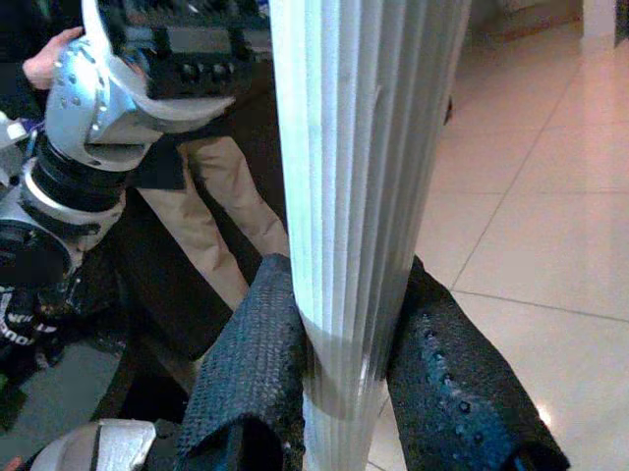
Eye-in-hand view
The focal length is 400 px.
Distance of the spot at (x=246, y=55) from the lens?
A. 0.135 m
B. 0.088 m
A
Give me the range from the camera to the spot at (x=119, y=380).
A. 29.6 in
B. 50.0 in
A
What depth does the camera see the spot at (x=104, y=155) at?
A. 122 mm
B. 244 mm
B
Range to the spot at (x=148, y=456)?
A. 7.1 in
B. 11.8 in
B
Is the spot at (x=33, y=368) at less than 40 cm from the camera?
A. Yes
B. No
B
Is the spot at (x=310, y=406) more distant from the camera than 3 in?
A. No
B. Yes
B
